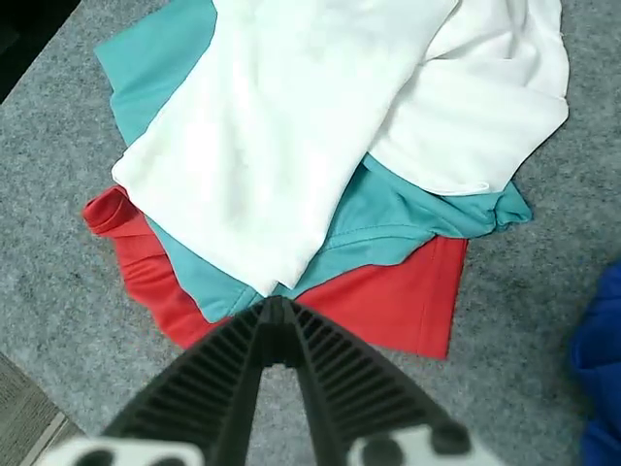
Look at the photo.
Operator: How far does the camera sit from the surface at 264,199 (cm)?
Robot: Its depth is about 27.7 centimeters.
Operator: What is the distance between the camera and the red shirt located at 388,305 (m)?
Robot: I'd estimate 0.280 meters.
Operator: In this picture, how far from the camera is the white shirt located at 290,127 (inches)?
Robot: I'd say 10.9 inches.
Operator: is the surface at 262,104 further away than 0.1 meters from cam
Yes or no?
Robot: Yes.
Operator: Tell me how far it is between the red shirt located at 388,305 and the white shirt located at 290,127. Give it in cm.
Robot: roughly 12.9 centimeters
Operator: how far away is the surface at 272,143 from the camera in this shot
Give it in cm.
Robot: Maybe 27.8 centimeters.
